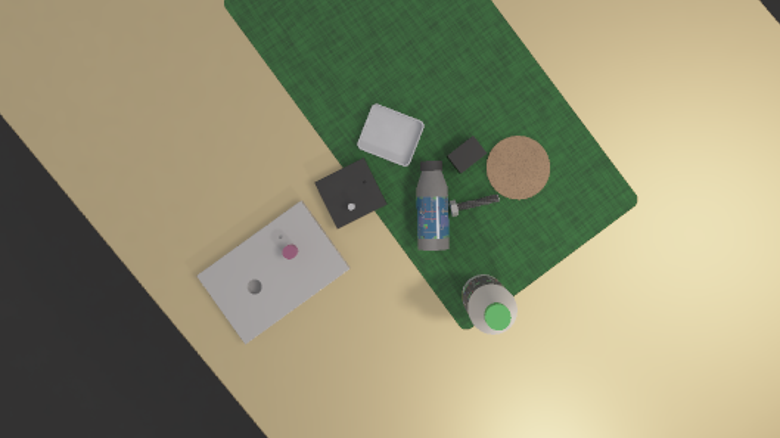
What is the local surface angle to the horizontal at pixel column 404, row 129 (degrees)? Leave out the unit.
0
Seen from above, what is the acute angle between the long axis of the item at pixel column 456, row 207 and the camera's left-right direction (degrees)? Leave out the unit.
13
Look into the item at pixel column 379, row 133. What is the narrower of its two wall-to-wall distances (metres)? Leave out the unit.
0.06
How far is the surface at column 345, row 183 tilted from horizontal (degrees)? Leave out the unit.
0
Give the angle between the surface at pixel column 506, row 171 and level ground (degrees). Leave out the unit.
0
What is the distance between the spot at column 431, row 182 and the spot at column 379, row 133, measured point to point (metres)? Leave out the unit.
0.10
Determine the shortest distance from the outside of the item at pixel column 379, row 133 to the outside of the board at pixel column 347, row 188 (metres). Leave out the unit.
0.01
